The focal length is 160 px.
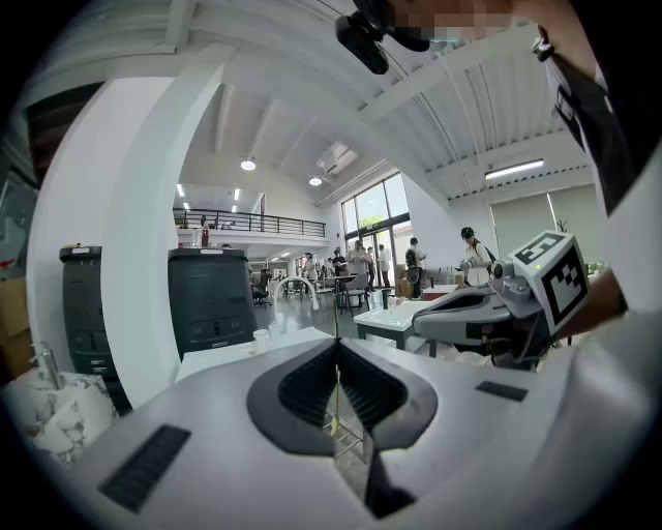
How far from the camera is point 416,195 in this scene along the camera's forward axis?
165.21 inches

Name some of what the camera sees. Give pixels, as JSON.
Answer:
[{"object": "spoon", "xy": [336, 385]}]

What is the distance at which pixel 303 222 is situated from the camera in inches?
248.95

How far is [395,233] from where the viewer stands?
512.5 cm

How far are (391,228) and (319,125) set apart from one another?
4.041m

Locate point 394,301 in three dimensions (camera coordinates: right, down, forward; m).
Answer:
(0.549, 0.341, 1.340)

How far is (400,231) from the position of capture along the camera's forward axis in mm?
4982

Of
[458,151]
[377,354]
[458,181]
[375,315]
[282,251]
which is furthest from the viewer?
[282,251]

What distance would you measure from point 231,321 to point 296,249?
5761 mm

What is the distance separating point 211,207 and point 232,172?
150.3 centimetres

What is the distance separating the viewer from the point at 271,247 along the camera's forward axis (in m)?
5.868

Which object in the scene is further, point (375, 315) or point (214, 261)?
point (375, 315)

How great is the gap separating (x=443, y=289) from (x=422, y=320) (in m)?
2.281

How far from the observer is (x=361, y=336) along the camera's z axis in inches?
43.78

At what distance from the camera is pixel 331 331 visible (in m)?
2.256

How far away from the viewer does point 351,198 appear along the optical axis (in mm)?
6361

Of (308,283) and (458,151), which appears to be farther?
(458,151)

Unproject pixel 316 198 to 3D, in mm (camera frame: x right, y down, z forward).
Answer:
(-836, -3073, 6914)
